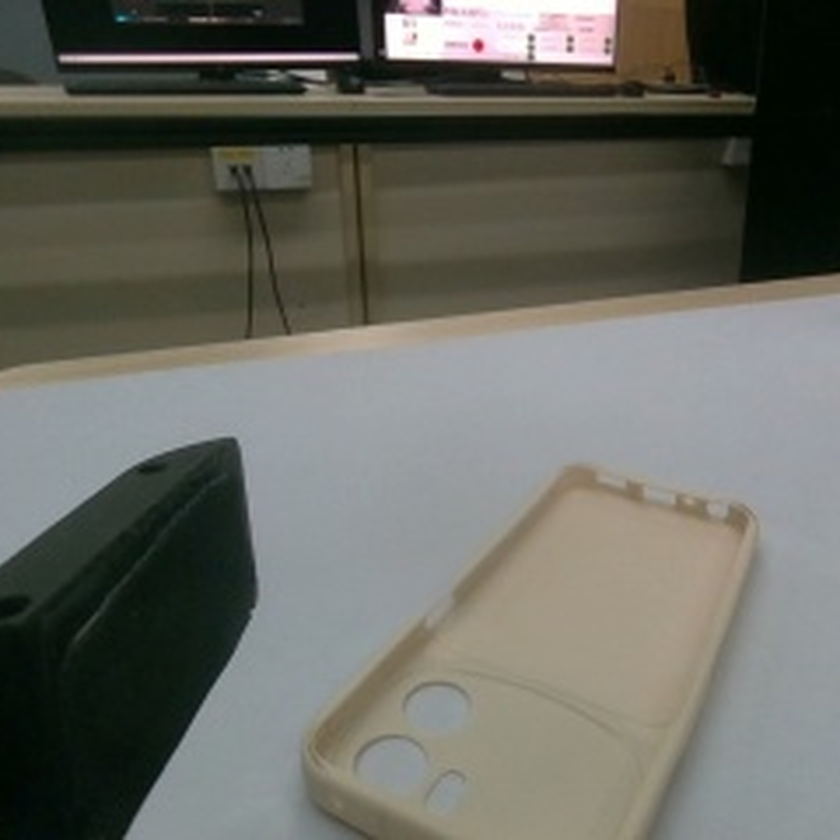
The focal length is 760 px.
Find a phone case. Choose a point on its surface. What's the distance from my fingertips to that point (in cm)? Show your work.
Where the fingertips would meet: pixel (586, 471), depth ≈ 11.4 cm
Phone case: pixel (509, 733), depth ≈ 20.3 cm
Forward = object depth - fingertip depth = 20.3 - 11.4 = 8.9 cm
Right of the fingertips ≈ -1.3 cm
Down from the fingertips ≈ 7.6 cm
Straight-line distance = sqrt(forward^2 + right^2 + down^2) = sqrt(8.9^2 + (-1.3)^2 + 7.6^2) = 11.8 cm
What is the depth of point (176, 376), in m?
0.399
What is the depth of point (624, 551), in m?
0.277
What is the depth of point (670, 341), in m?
0.469
